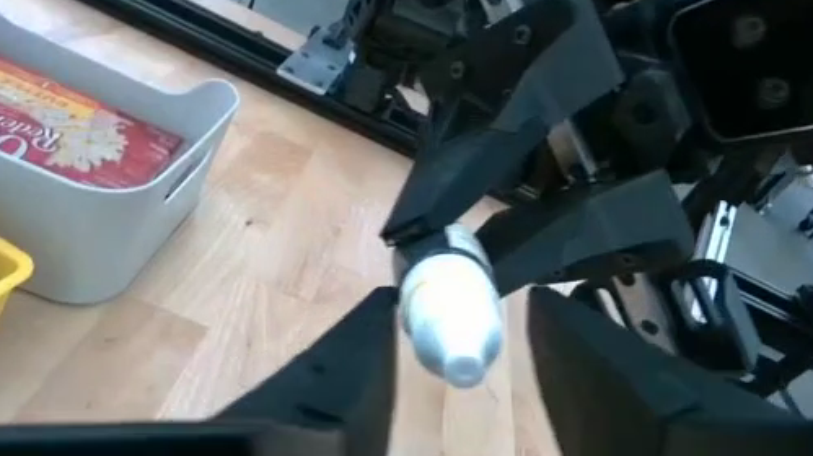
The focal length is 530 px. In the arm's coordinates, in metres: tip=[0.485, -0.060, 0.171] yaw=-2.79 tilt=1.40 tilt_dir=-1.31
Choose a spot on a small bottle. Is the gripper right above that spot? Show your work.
Small bottle: pixel (442, 266)
Spot straight below the gripper: (460, 305)
Error right in the image: about -0.012 m
Error up in the image: about -0.010 m, after correcting for the viewing angle (in raw pixels, the point is above the landing spot)
Image right, in the arm's axes = (cos(yaw), sin(yaw)) = (cos(-2.79), sin(-2.79)) = (-0.939, -0.344)
Image up, in the arm's axes = (-sin(yaw), cos(yaw)) = (0.344, -0.939)
Move = error right * image right + error up * image up = -0.012 * (-0.939, -0.344) + (-0.010) * (0.344, -0.939) = (0.008, 0.014) m
Goal = tip + move = (0.485, -0.060) + (0.008, 0.014) = (0.493, -0.046) m
Distance to move = sqrt(0.008^2 + 0.014^2) = 0.016 m
Lined up (within 0.02 m)? 0.016 < 0.02, so yes
